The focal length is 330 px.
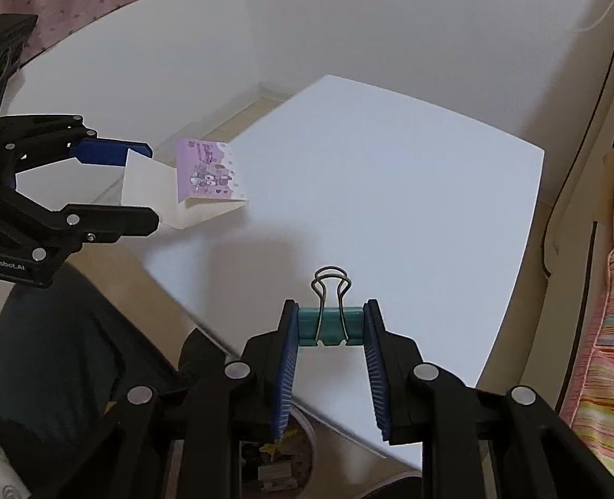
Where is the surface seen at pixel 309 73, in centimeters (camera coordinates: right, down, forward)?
(0.0, -68.1, 113.0)

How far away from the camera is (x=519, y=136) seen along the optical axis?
78.1 centimetres

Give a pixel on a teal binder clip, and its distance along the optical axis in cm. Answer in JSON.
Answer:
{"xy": [331, 324], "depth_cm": 12.1}

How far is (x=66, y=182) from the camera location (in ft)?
2.84

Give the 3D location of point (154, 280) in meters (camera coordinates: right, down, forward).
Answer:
(-0.143, 0.030, 0.280)

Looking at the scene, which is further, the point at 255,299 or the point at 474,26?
the point at 474,26

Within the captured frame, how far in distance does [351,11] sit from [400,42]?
195 mm

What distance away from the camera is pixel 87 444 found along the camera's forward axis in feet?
0.17

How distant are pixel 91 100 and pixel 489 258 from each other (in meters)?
1.15

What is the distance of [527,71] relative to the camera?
626mm

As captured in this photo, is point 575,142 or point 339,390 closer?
point 339,390

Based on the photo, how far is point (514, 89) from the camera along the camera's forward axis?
68.8 cm

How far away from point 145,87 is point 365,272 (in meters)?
1.10

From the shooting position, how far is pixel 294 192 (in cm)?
31.7

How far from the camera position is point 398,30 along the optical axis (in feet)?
2.59

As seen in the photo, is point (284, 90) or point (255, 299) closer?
point (255, 299)

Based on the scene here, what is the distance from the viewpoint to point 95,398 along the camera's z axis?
11.81 inches

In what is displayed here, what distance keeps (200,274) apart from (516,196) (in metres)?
0.32
